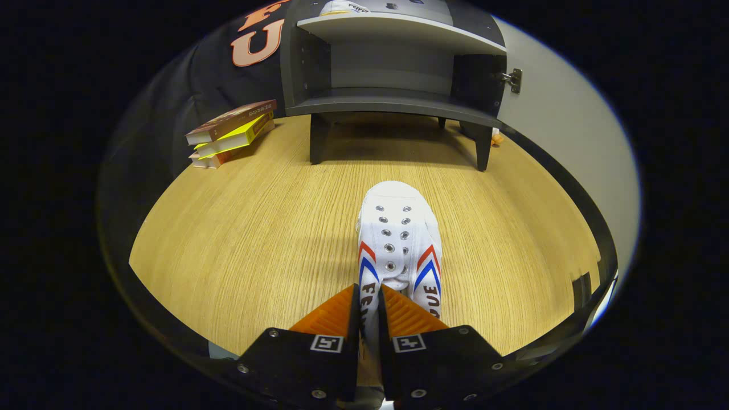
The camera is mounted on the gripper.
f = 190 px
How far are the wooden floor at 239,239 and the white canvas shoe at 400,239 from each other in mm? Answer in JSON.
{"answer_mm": 203}
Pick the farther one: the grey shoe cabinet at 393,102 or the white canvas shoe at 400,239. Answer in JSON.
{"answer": "grey shoe cabinet"}
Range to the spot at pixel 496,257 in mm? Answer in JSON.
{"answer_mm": 191}
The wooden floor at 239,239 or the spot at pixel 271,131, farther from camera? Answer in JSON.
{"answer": "spot at pixel 271,131"}
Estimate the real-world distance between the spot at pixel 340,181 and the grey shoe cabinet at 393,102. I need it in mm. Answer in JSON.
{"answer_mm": 160}
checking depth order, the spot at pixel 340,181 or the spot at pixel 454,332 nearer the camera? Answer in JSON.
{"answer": "spot at pixel 454,332"}
